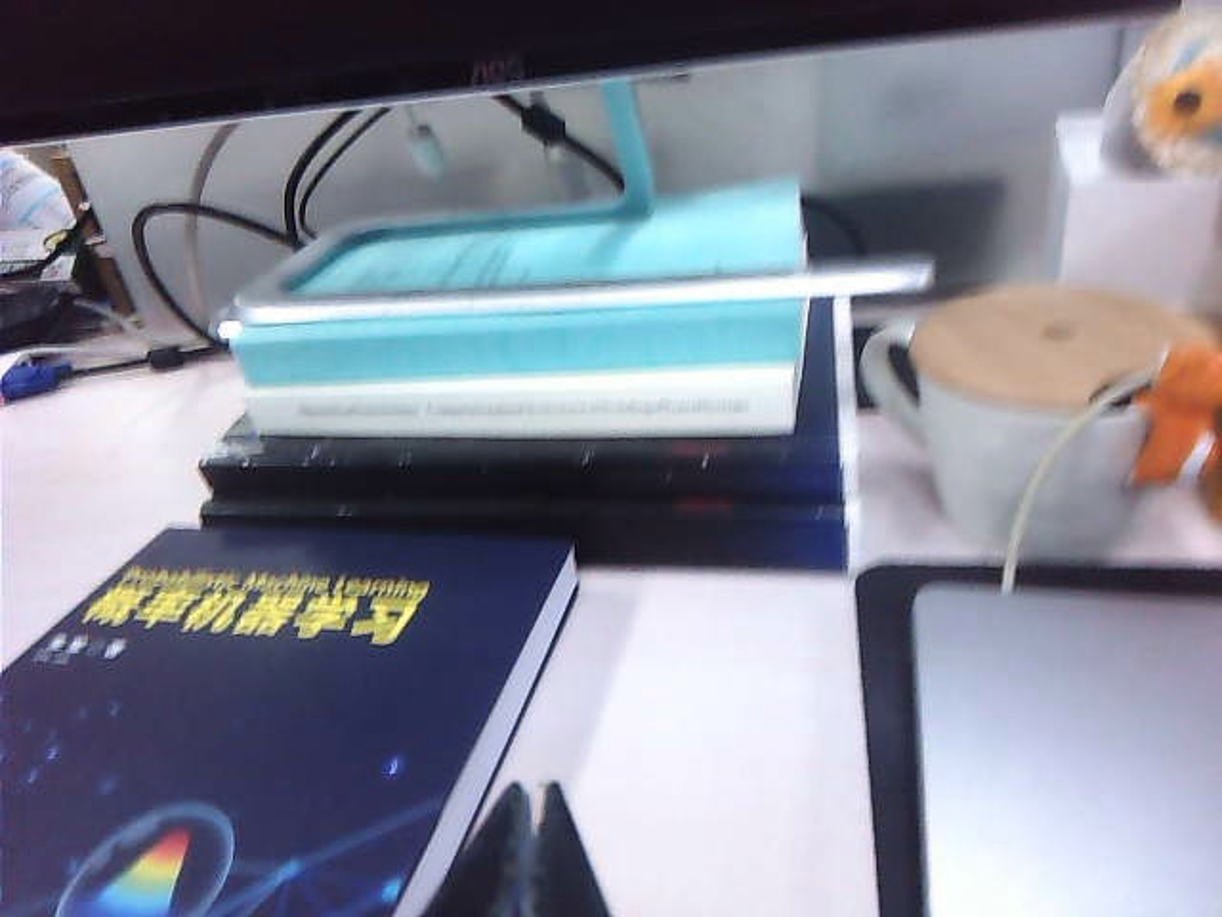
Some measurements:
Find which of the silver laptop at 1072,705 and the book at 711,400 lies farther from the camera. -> the book
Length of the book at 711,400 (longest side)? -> 25.0 cm
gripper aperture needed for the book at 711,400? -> 2.5 cm
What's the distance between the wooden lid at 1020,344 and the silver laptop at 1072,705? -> 13.9 cm
